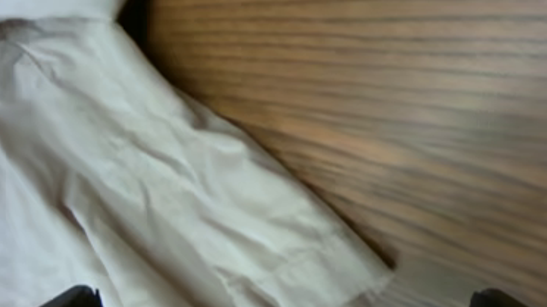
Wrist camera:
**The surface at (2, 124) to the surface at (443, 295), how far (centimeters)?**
32.5 centimeters

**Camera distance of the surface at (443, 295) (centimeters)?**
22.3 centimeters

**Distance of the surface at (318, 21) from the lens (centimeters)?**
24.2 centimeters

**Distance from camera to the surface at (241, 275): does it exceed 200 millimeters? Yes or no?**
yes

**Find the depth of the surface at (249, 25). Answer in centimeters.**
26.0 centimeters

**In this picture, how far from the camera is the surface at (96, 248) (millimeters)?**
285 millimeters

